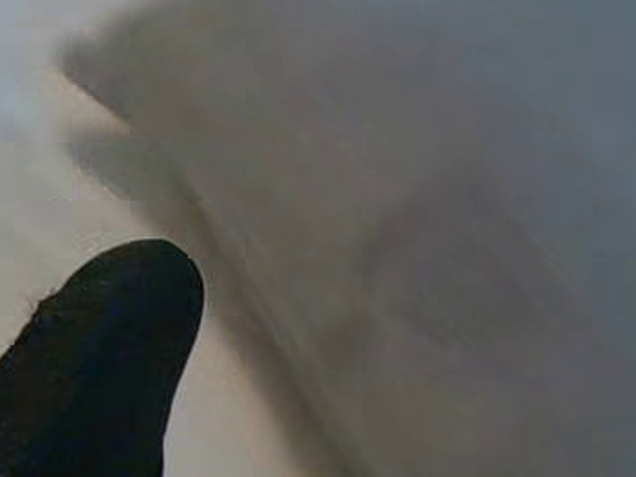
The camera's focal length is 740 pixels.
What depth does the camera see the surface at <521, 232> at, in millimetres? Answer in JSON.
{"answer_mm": 189}

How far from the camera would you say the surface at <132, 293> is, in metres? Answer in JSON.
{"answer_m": 0.08}

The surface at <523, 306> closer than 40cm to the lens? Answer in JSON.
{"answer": true}

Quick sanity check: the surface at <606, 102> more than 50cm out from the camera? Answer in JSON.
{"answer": false}

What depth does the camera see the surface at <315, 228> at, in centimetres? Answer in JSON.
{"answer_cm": 22}

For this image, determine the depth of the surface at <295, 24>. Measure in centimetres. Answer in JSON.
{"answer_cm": 24}

